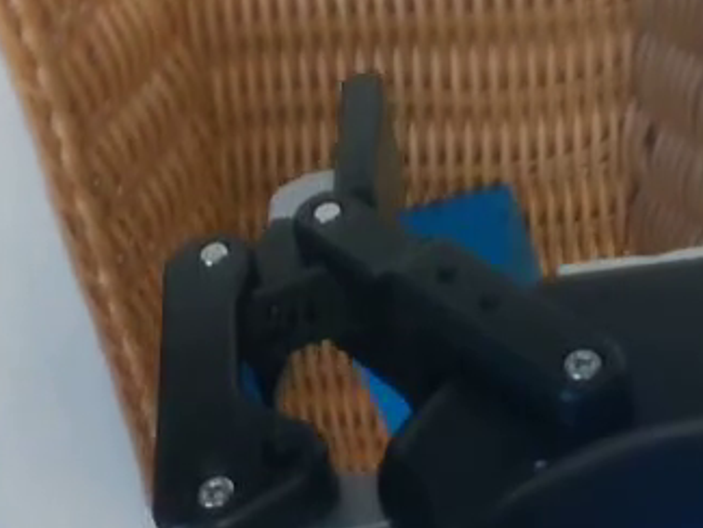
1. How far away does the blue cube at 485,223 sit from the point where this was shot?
roughly 38.1 centimeters
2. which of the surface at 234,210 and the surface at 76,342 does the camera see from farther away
the surface at 76,342
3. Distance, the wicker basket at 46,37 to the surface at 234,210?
roughly 9.9 centimeters
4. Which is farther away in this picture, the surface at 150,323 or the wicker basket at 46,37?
the surface at 150,323
